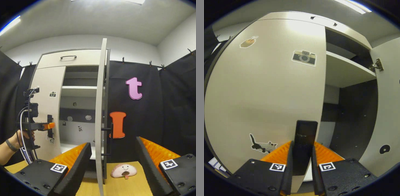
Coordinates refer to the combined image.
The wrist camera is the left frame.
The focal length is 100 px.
If you stretched a string from the small pink plush at (123, 170) straight to the surface at (157, 92), how long would it be? Roughly is fine.
Answer: 100 cm
What's the distance to the shoe cabinet at (75, 58) from the camera position? Roughly is fine.
Answer: 60 cm
Now find how far the surface at (160, 83) is from the shoe cabinet at (75, 58). Roughly is fine.
Answer: 102 cm
